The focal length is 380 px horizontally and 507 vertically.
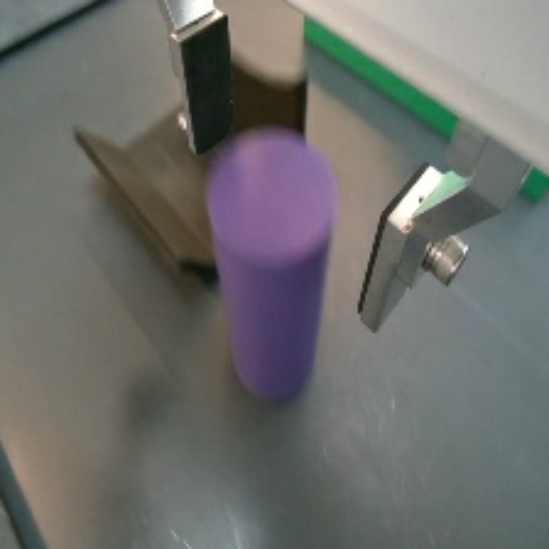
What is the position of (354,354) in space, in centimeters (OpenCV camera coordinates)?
(4.7, 3.5, 22.6)

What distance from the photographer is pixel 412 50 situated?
7.2 centimetres

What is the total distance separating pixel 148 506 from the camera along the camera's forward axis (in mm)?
191

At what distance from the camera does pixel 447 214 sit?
0.099 meters

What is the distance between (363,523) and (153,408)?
121 millimetres

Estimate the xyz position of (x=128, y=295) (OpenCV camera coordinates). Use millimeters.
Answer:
(-94, 10, 245)

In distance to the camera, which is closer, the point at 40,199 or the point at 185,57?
the point at 185,57

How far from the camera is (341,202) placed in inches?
10.91

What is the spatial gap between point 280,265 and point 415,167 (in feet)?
0.644

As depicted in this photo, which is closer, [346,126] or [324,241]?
[324,241]

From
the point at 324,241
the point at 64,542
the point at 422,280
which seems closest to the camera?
the point at 324,241

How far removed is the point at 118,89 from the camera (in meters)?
0.337

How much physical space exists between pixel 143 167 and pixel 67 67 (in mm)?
144

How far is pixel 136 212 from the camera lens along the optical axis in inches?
9.01

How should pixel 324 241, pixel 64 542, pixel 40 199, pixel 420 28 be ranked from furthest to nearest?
1. pixel 40 199
2. pixel 64 542
3. pixel 324 241
4. pixel 420 28

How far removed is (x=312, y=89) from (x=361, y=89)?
0.042 m

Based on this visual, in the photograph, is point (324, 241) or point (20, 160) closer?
point (324, 241)

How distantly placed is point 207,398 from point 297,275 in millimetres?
102

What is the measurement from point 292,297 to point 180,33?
8.7cm

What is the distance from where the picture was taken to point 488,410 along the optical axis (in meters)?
0.211

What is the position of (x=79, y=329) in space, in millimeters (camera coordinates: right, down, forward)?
(-121, 26, 234)

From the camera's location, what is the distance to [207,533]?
7.32 inches

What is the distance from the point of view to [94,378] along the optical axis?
0.723 ft
